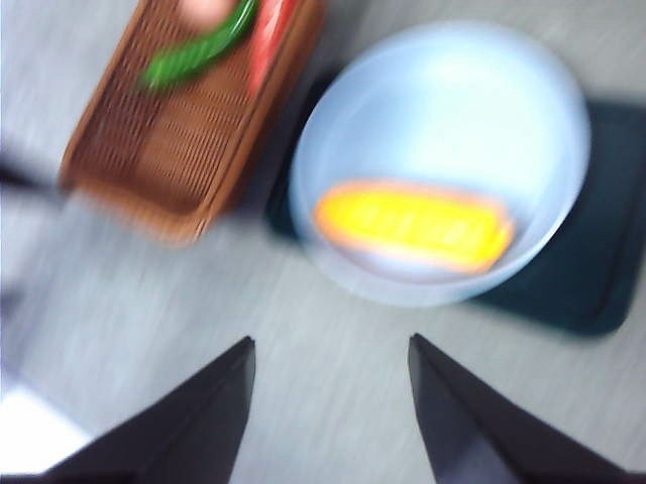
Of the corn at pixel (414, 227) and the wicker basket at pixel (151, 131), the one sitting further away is the wicker basket.
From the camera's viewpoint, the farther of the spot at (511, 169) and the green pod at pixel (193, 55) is the green pod at pixel (193, 55).
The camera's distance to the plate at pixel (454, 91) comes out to thirteen inches.
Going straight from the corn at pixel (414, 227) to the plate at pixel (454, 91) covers five inches.
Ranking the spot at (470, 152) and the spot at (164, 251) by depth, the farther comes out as the spot at (164, 251).
